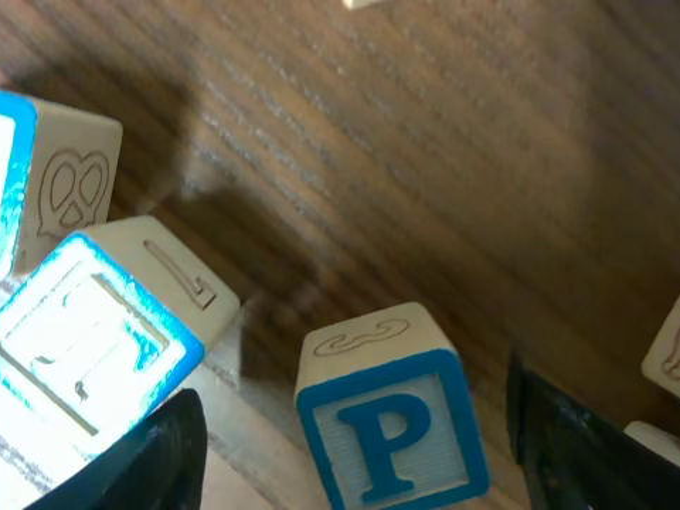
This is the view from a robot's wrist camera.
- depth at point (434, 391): 8 cm
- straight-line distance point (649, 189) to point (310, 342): 9 cm
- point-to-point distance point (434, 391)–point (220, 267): 6 cm
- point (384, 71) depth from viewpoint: 10 cm
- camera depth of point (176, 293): 8 cm
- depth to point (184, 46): 10 cm
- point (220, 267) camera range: 11 cm
